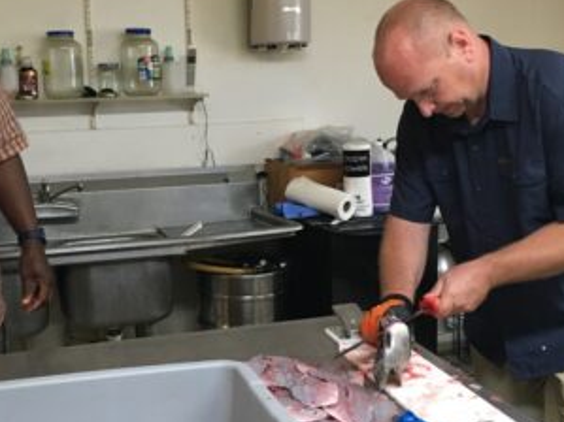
Looking through the camera, the cardboard box is about 13.3 feet away.
The Euclidean distance from the cardboard box @ (298, 170) to the metal pot @ (240, 292) measures 1.6 feet.
Looking at pixel (100, 219) and pixel (2, 129), the one further back is pixel (100, 219).
Relative to the camera, the metal pot sits at a depth of 12.6 feet.
The depth of the plastic bottle @ (359, 176) is 12.9 feet.
Pixel (114, 123) appears at a camera distance of 13.6 feet.
From the lens, pixel (106, 285) is about 12.2 feet away.
